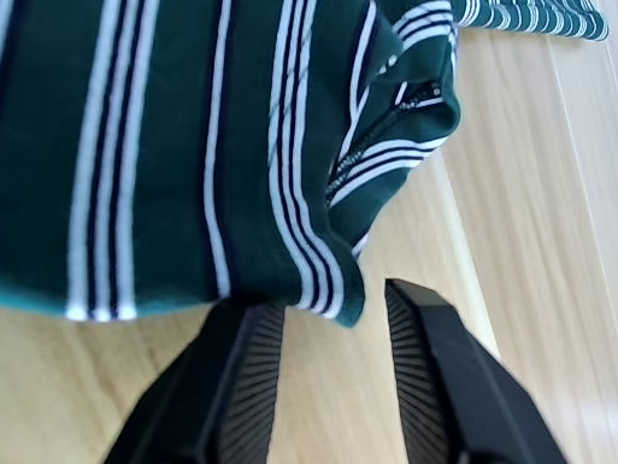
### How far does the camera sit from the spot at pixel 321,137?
Around 10.9 centimetres

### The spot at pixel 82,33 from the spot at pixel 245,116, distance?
Around 3.9 centimetres

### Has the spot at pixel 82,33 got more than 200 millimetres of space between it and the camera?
No

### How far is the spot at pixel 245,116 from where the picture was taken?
Around 9.7 centimetres

